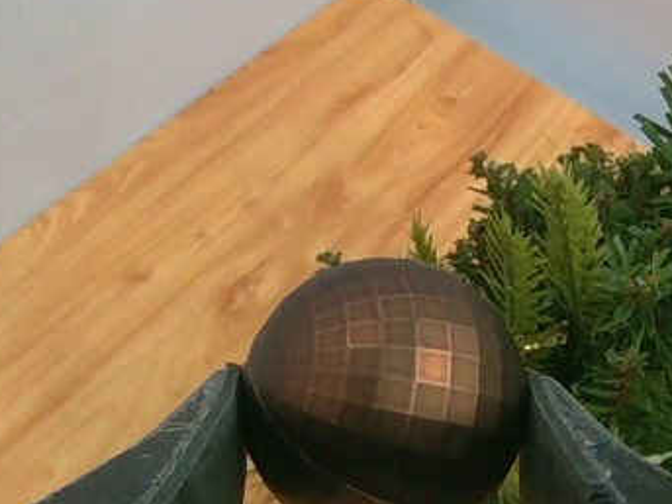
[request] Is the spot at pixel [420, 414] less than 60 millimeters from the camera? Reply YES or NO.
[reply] NO
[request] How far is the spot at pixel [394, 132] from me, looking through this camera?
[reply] ~718 millimeters
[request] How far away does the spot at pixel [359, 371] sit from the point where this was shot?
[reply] ~124 millimeters
